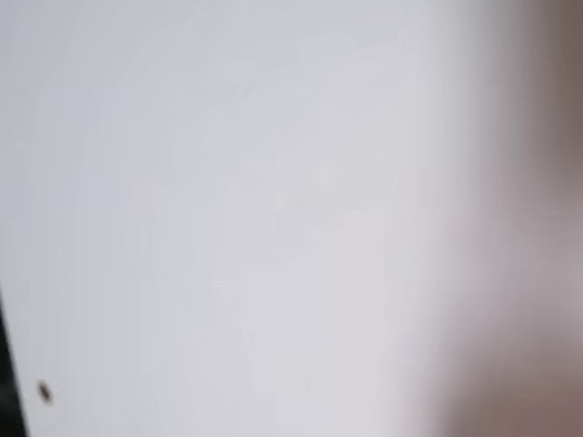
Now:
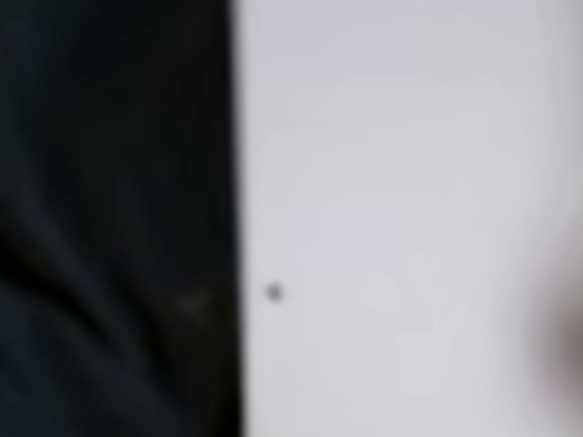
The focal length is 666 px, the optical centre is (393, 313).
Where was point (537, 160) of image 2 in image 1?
[261, 243]
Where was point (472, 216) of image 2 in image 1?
[212, 305]
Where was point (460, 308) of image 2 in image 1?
[221, 407]
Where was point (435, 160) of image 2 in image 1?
[167, 244]
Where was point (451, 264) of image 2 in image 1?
[203, 358]
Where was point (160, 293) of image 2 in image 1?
out of view
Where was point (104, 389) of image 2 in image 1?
out of view
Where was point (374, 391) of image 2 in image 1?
out of view
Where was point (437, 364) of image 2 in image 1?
out of view
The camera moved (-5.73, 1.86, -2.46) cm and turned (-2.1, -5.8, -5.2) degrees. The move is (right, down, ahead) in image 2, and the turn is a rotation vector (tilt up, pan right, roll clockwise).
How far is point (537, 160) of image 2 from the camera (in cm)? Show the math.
Match in image 1: (261, 243)
Lens distortion: small
Corrected for the turn = (261, 243) rotated by (2.1, 5.8, 5.2) degrees = (337, 211)
Shift in x = 337 - 537 = -200 px
Pixels from centre = 337 - 393 = -56 px
Depth = (focal length · move right - pixels from centre · move ahead) / shift = (666 · (-5.73) - (-56) · (-2.46)) / (-200) = (-3816.18 - 137.76) / (-200) = -3953.94 / (-200) = 19.8 cm
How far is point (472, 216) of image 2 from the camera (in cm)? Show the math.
Match in image 1: (212, 305)
Lens distortion: small
Corrected for the turn = (212, 305) rotated by (2.1, 5.8, 5.2) degrees = (285, 268)
Shift in x = 285 - 472 = -187 px
Pixels from centre = 285 - 393 = -108 px
Depth = (focal length · move right - pixels from centre · move ahead) / shift = (666 · (-5.73) - (-108) · (-2.46)) / (-187) = (-3816.18 - 265.68) / (-187) = -4081.86 / (-187) = 21.8 cm
